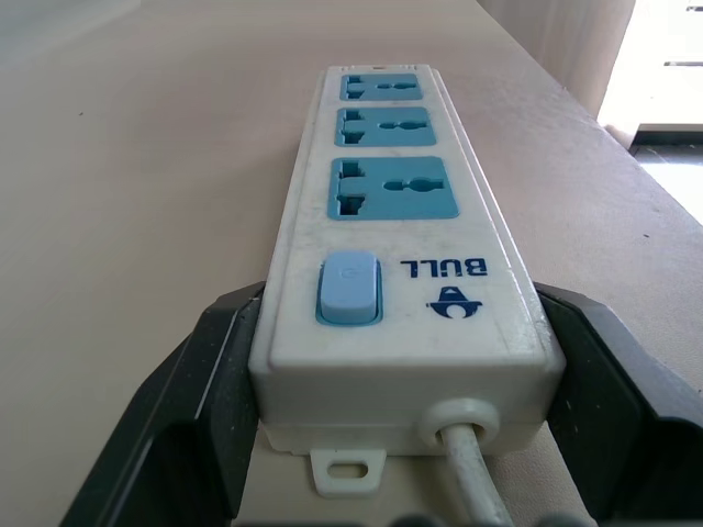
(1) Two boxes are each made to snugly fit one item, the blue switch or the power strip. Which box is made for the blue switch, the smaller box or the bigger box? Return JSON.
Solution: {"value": "the smaller box"}
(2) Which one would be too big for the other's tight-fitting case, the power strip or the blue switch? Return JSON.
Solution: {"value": "the power strip"}
